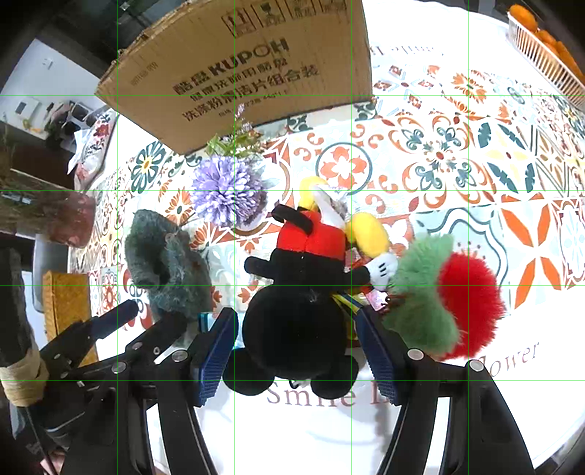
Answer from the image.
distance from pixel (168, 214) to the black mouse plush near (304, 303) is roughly 213 millimetres
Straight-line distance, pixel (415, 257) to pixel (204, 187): 153 millimetres.
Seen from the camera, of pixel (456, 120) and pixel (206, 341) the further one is pixel (456, 120).
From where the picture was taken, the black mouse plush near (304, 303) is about 118 millimetres away.
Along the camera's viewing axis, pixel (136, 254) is 138 millimetres out.
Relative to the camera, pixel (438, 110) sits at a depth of 161 millimetres.
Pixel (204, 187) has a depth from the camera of 154 millimetres.
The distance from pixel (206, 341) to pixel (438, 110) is 269 millimetres.
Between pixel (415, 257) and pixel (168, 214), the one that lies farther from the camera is pixel (168, 214).
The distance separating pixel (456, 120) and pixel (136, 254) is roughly 312 millimetres.
